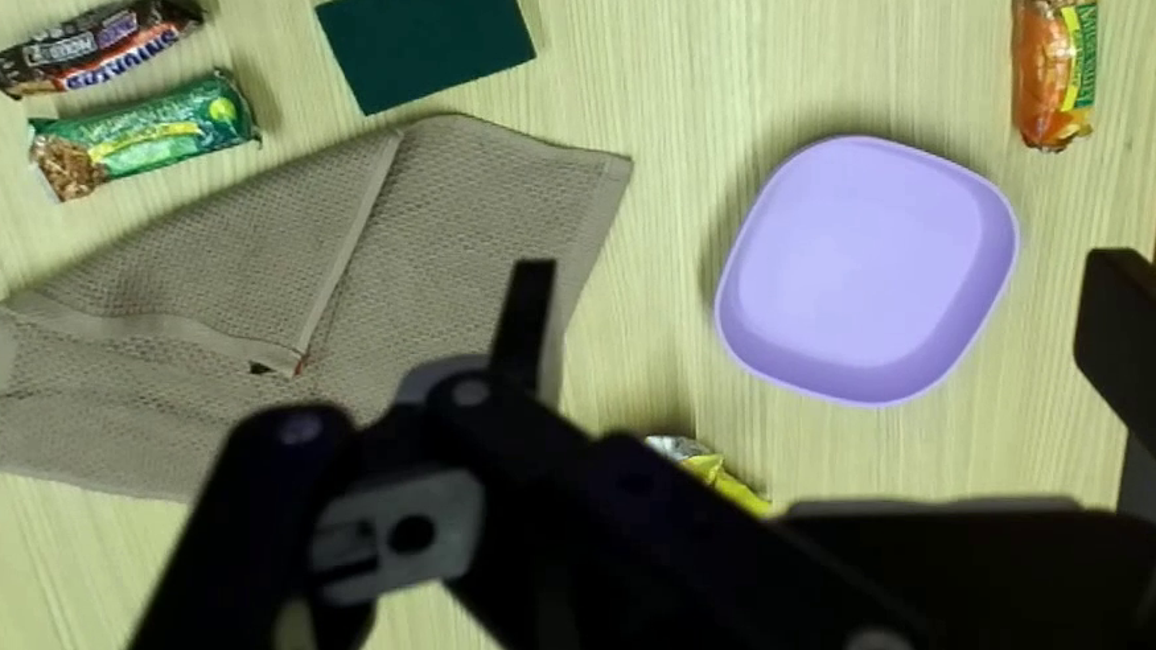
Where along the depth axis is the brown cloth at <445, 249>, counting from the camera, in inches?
Its depth is about 24.6 in.
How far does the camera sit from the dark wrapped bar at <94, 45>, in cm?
Looks like 53.9 cm.
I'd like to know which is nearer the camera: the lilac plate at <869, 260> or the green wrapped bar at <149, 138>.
Looks like the green wrapped bar.
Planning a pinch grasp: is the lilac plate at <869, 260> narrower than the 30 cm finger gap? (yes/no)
Yes.
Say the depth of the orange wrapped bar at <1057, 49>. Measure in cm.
About 58.0 cm.
